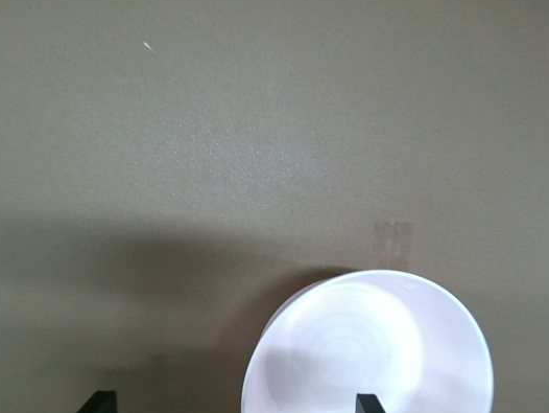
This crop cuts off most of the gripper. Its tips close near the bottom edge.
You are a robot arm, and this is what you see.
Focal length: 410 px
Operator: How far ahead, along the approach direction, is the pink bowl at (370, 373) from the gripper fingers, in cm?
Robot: 5.9 cm
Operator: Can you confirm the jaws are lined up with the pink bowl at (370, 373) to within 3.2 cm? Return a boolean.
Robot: false
